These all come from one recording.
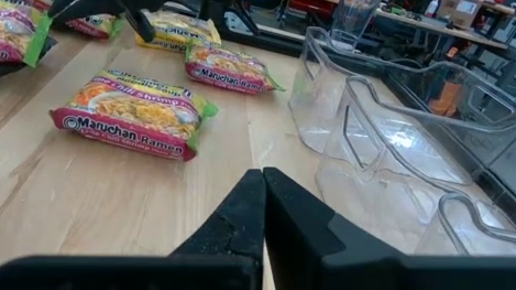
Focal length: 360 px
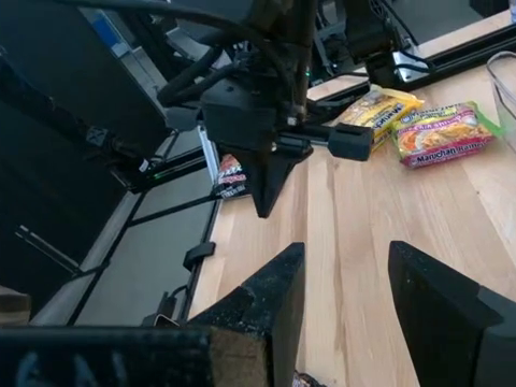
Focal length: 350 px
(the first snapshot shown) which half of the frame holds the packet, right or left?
Left
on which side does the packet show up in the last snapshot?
Right
